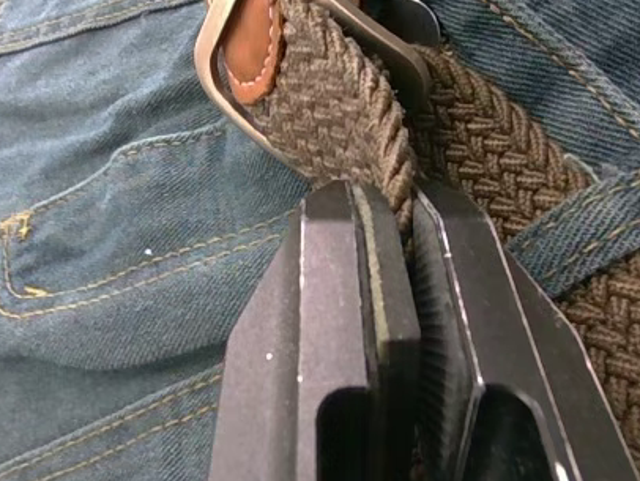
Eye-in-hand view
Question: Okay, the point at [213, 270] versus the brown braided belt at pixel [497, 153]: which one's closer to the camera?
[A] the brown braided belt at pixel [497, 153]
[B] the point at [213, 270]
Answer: [A]

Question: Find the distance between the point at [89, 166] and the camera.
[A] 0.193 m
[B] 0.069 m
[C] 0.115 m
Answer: [A]

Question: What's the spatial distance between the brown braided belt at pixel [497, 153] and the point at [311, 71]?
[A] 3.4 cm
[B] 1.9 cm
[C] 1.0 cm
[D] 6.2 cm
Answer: [A]

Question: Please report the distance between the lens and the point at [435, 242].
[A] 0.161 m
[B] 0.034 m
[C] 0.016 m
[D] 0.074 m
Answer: [D]

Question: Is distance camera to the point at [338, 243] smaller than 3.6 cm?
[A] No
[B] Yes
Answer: [A]

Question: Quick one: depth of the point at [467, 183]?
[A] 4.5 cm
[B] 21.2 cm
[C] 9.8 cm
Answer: [C]

